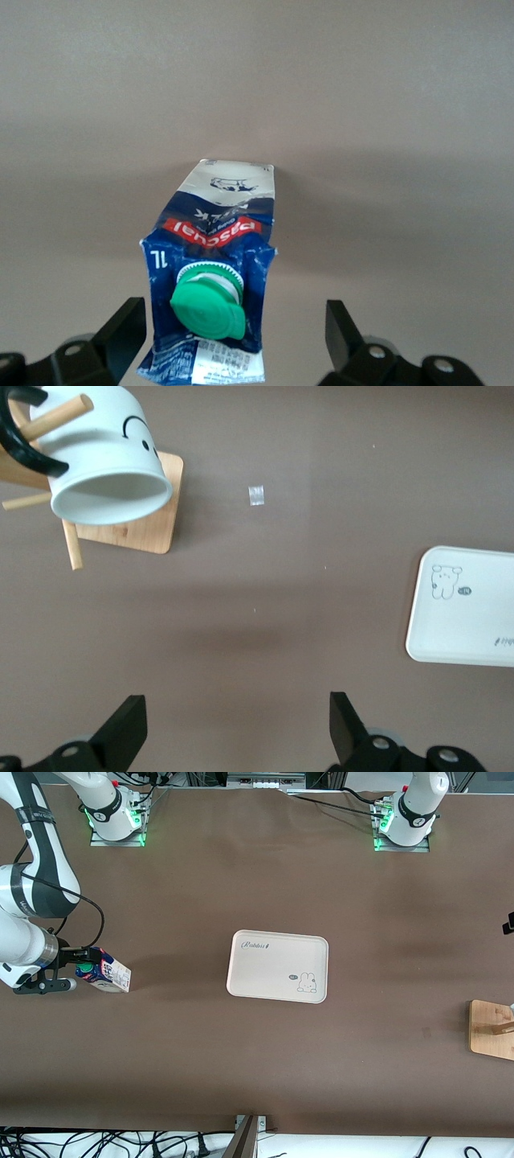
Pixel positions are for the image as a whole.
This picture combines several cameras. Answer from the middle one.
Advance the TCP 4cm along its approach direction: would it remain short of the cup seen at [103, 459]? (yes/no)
yes
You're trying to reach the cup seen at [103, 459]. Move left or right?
left
